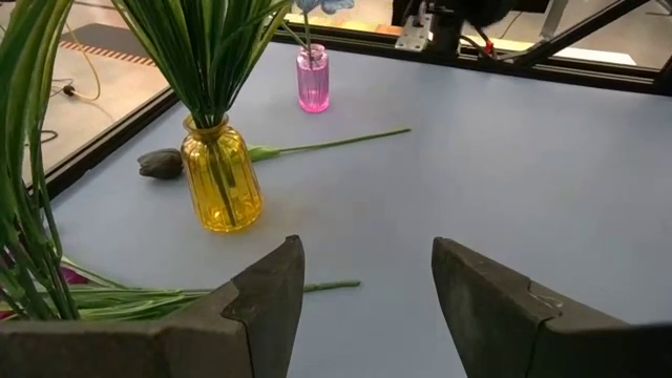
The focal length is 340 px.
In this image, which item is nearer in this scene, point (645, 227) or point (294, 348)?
point (294, 348)

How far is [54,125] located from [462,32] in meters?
2.310

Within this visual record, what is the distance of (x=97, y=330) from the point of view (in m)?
0.035

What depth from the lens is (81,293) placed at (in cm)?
26.6

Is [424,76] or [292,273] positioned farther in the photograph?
[424,76]

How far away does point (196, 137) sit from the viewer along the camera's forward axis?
10.84 inches

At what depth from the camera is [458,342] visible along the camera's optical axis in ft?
0.294

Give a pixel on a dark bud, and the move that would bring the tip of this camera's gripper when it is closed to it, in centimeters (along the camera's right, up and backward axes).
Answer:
[159, 163], offset (-20.9, 5.1, -26.3)

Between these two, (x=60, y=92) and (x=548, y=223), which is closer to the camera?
(x=548, y=223)

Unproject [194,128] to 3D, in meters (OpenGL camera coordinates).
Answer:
(-0.115, 0.051, -0.270)

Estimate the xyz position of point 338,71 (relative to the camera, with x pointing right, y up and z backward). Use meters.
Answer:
(-0.001, 0.207, -0.586)

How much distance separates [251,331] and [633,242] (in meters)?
0.410

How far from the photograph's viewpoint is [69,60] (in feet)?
8.365

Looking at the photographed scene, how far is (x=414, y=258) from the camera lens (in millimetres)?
315

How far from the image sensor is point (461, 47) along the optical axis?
0.621 metres

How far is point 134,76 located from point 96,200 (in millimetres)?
2494

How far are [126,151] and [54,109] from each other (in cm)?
226.3

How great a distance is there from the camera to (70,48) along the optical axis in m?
2.684
